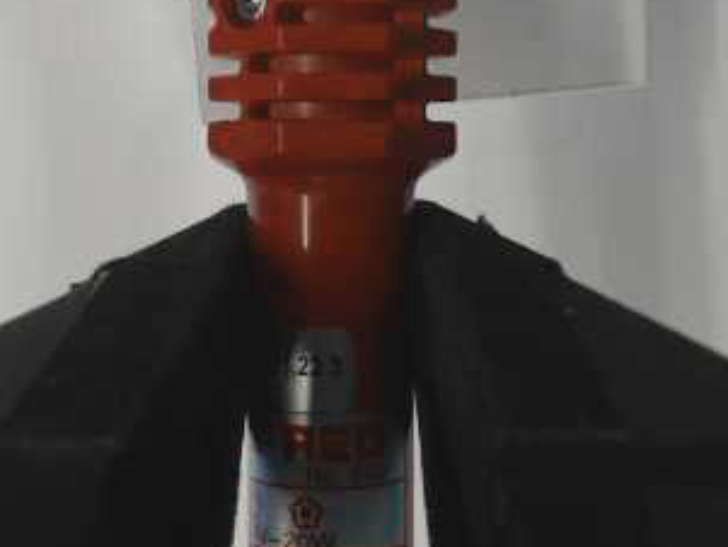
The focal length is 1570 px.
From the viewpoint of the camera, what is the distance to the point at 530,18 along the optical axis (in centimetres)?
18.4

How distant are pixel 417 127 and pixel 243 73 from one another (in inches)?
0.69

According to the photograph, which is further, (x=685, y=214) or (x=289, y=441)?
(x=685, y=214)

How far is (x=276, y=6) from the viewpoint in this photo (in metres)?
0.14

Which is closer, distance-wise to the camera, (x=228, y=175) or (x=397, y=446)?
(x=397, y=446)

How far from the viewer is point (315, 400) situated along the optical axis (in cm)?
14.9

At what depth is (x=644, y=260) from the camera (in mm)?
213

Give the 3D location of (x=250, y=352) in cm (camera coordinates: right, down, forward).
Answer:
(-1.1, 0.8, 15.1)

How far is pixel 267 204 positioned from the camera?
150 mm

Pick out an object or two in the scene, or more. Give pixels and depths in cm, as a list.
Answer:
- stiff soldering iron [330,156]: 14.4 cm

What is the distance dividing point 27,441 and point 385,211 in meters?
0.07

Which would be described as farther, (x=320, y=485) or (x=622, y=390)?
(x=320, y=485)

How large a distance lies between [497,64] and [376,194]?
4.2cm

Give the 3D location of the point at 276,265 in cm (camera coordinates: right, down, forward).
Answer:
(-0.8, -0.1, 15.0)

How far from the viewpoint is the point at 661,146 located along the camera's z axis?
209mm

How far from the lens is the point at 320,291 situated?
149 mm

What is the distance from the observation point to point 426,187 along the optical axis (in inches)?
8.14
